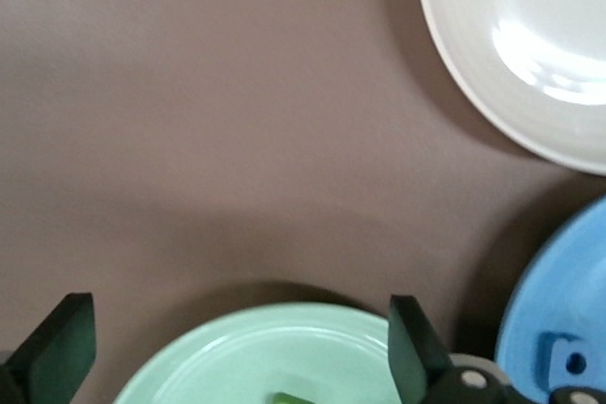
Q1. Estimate the straight-line distance from the gripper tips to the green plate at x=209, y=387.
A1. roughly 109 mm

